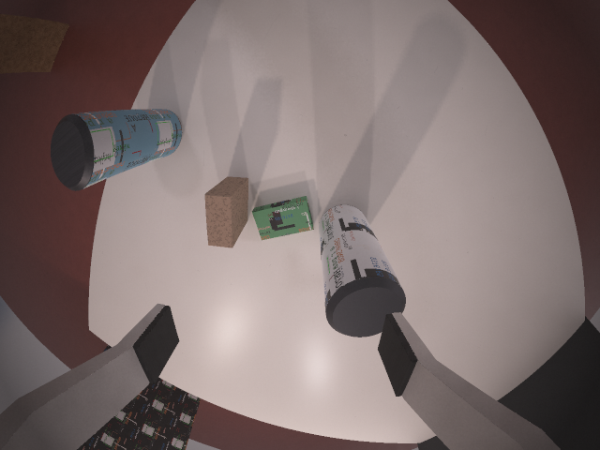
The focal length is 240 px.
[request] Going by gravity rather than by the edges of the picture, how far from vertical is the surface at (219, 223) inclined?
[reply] about 90°
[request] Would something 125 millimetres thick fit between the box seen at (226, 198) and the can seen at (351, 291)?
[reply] no
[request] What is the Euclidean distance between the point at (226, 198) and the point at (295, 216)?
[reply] about 81 millimetres
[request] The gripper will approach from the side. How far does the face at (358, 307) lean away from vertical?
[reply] about 90°
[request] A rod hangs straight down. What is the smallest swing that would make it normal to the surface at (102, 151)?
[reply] about 90°
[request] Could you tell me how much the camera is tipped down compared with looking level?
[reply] about 66°
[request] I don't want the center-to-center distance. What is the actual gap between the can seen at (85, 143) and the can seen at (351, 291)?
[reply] about 171 millimetres
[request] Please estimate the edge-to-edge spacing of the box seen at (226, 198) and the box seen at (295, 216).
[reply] about 7 millimetres
